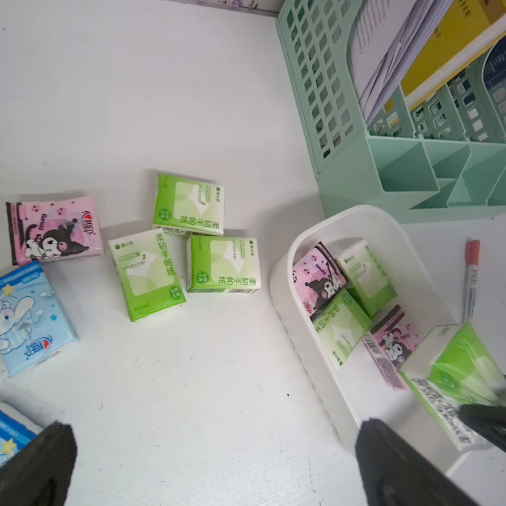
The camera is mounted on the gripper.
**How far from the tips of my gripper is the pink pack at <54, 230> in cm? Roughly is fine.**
24cm

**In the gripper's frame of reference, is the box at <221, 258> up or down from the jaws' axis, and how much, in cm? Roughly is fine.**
4cm down

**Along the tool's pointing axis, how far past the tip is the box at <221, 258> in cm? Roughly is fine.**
21cm

